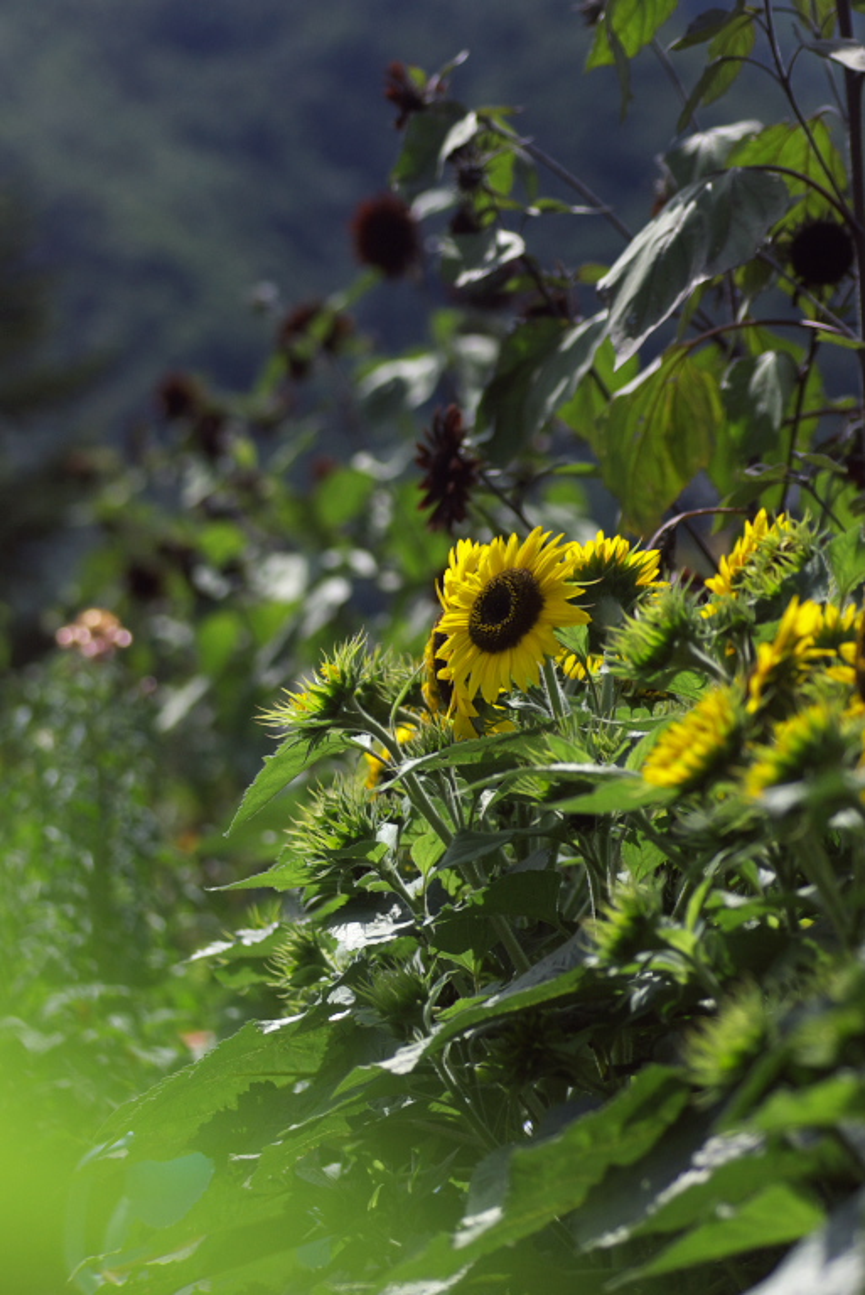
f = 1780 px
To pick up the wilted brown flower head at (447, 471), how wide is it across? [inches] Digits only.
2.2
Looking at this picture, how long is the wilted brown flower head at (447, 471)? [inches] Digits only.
4.6
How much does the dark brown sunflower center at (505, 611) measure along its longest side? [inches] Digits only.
2.3
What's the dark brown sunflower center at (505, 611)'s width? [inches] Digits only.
1.6
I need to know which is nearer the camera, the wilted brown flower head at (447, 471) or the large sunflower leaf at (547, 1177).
large sunflower leaf
